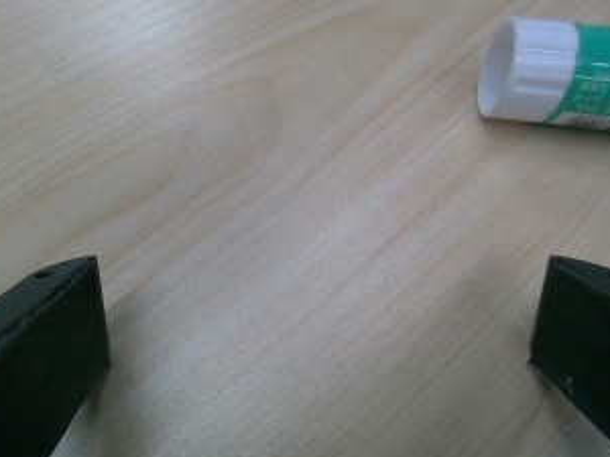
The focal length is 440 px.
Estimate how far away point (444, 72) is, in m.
0.14
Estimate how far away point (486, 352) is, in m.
0.10
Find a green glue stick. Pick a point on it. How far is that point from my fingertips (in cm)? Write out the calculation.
Where the fingertips would meet: at (312, 273), depth ≈ 11.4 cm
Green glue stick: at (572, 76), depth ≈ 10.8 cm
Ahead = object depth - fingertip depth = 10.8 - 11.4 = -0.6 cm
Right of the fingertips ≈ 6.4 cm
Down from the fingertips ≈ -4.9 cm
Total distance = √(ahead² + right² + down²) = √((-0.6)² + 6.4² + (-4.9)²) = 8.1 cm
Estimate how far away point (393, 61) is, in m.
0.14
